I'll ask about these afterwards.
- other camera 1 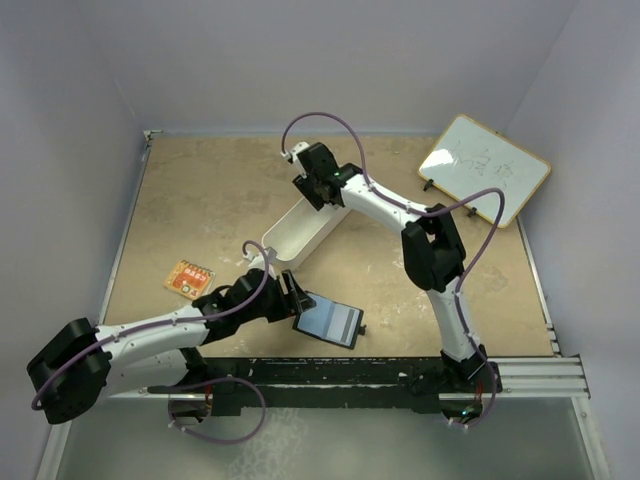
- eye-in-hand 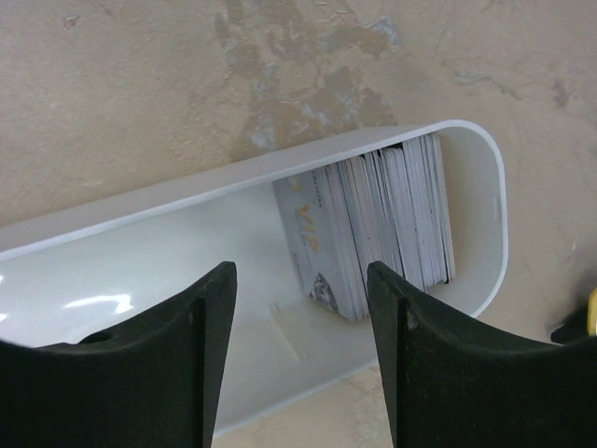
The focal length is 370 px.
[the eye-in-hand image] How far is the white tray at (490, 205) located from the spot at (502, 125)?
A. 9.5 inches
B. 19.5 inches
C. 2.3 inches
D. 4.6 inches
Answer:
D. 4.6 inches
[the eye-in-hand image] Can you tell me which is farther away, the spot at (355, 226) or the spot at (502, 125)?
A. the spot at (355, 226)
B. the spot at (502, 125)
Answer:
B. the spot at (502, 125)
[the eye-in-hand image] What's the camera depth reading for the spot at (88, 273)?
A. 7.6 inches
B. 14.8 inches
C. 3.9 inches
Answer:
A. 7.6 inches
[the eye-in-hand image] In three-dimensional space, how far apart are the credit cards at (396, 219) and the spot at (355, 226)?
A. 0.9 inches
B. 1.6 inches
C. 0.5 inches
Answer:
A. 0.9 inches
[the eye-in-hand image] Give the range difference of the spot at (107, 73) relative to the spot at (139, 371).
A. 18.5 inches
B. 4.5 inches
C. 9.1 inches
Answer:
B. 4.5 inches
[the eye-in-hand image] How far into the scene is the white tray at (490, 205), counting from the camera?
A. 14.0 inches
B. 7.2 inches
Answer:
B. 7.2 inches
